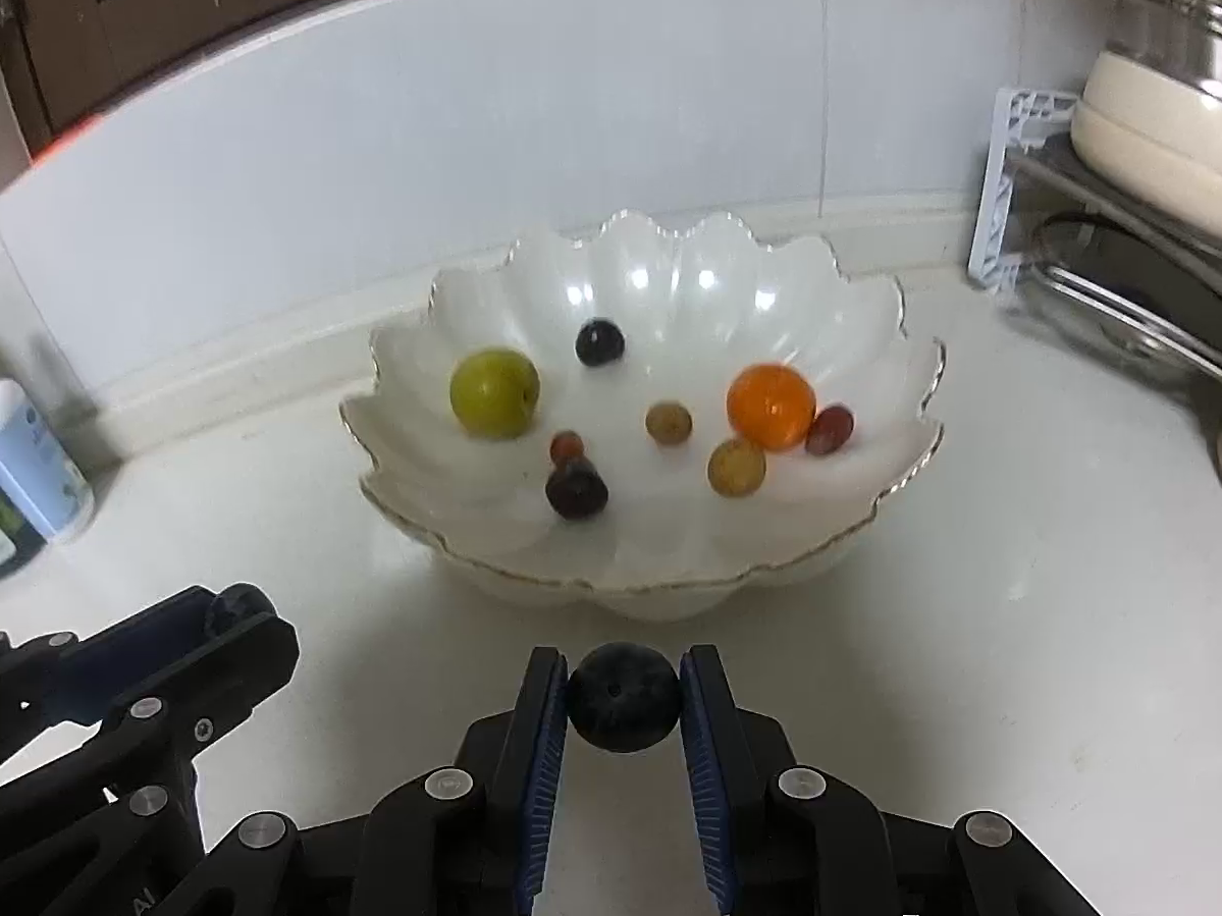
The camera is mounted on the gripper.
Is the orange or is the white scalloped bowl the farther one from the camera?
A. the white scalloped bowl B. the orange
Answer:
A
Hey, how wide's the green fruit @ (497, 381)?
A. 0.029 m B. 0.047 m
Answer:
B
